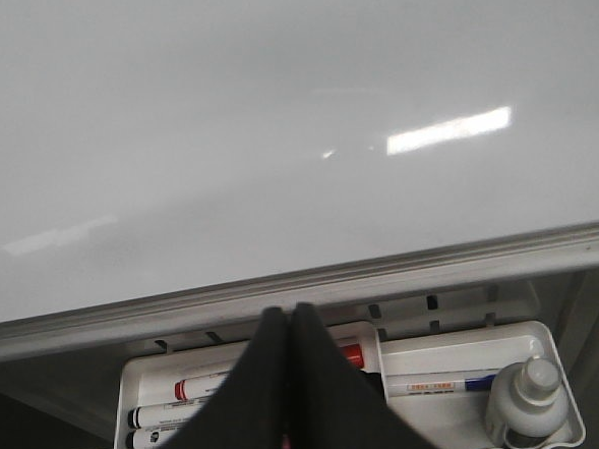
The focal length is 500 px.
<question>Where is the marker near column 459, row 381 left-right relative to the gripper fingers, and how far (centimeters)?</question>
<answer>11.9 centimetres right</answer>
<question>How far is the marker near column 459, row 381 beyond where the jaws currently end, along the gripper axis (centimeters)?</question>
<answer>Approximately 19.1 centimetres</answer>
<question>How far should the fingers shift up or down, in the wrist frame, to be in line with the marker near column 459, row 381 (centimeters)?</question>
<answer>17.0 centimetres down</answer>
